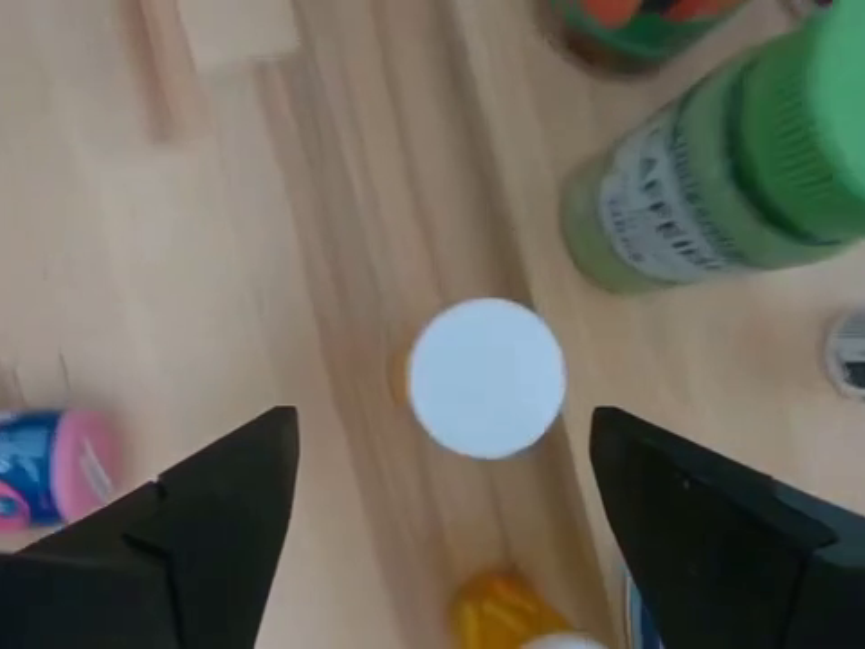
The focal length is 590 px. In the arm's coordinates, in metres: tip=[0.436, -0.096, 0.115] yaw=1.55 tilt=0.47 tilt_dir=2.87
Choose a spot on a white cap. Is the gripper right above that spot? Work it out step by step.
White cap: at (489, 377)
Spot straight below the gripper: (411, 414)
Offset right in the image: about 0.022 m
Offset up in the image: about 0.009 m
Image right, in the arm's axes = (cos(yaw), sin(yaw)) = (cos(1.55), sin(1.55)) = (0.021, 1.000)
Image up, in the arm's axes = (-sin(yaw), cos(yaw)) = (-1.000, 0.021)
Move = offset right * image right + offset up * image up = 0.022 * (0.021, 1.000) + 0.009 * (-1.000, 0.021) = (-0.009, 0.022) m
New position = tip + move = (0.436, -0.096) + (-0.009, 0.022) = (0.427, -0.074) m
Distance to move = sqrt((-0.009)^2 + 0.022^2) = 0.024 m
Lined up (within 0.02 m)? 0.024 >= 0.02, so no
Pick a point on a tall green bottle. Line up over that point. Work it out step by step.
Tall green bottle: at (777, 172)
Spot straight below the gripper: (411, 414)
Offset right in the image: about 0.058 m
Offset up in the image: about 0.046 m
Image right, in the arm's axes = (cos(yaw), sin(yaw)) = (cos(1.55), sin(1.55)) = (0.021, 1.000)
Image up, in the arm's axes = (-sin(yaw), cos(yaw)) = (-1.000, 0.021)
Move = offset right * image right + offset up * image up = 0.058 * (0.021, 1.000) + 0.046 * (-1.000, 0.021) = (-0.045, 0.059) m
New position = tip + move = (0.436, -0.096) + (-0.045, 0.059) = (0.391, -0.037) m
Distance to move = sqrt((-0.045)^2 + 0.059^2) = 0.074 m
Lined up before moving (within 0.02 m)? 0.074 >= 0.02, so no
